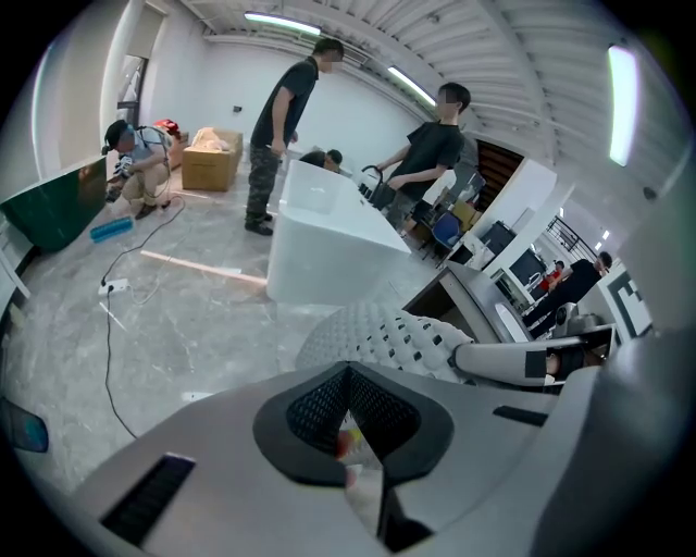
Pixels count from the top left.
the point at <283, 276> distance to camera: 835 mm
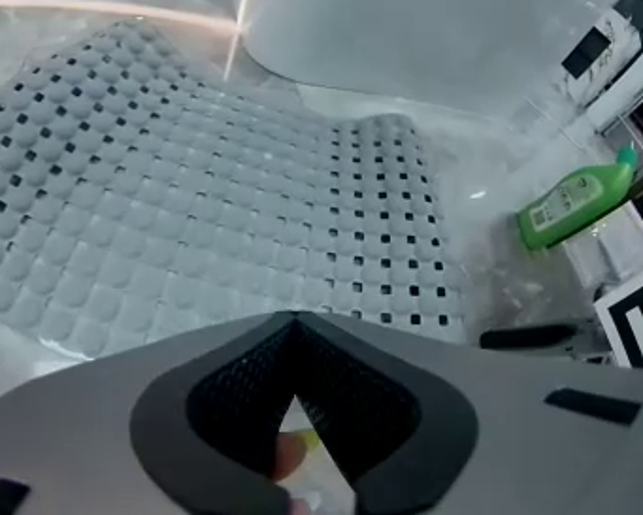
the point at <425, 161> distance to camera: 350 mm
